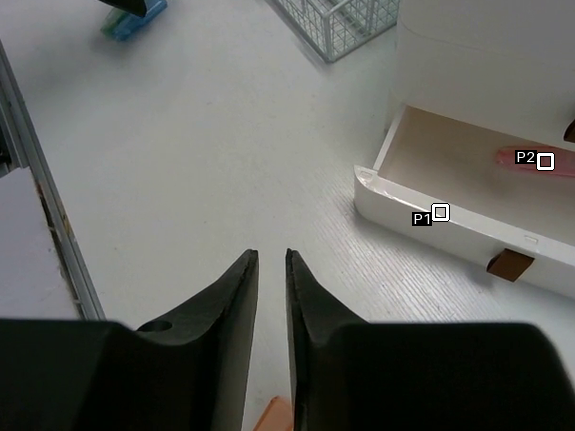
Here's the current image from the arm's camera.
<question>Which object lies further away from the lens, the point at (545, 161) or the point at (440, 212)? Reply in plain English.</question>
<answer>It's the point at (545, 161).</answer>
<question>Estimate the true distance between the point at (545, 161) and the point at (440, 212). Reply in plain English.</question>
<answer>Close to 134 millimetres.</answer>
